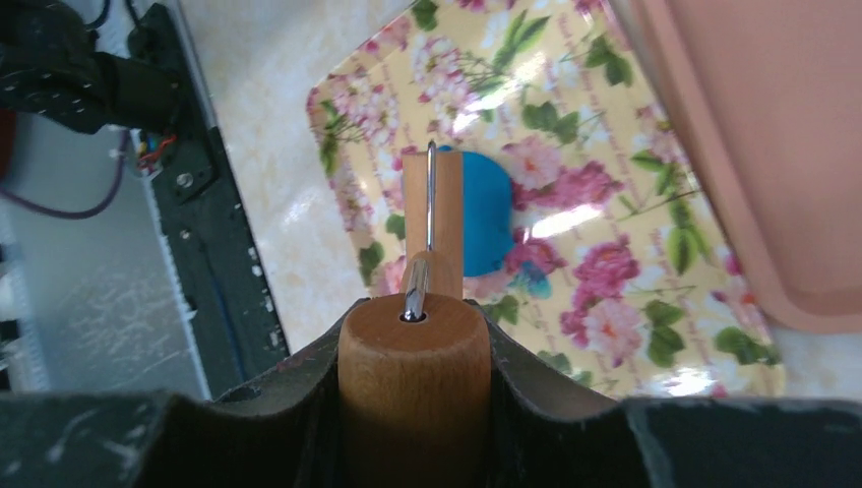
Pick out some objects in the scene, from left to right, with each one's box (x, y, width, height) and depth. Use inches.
1. floral tray: [307, 0, 477, 398], 9.7 in
2. blue round object: [463, 151, 51, 127], 11.0 in
3. pink plastic tray: [633, 0, 229, 332], 8.3 in

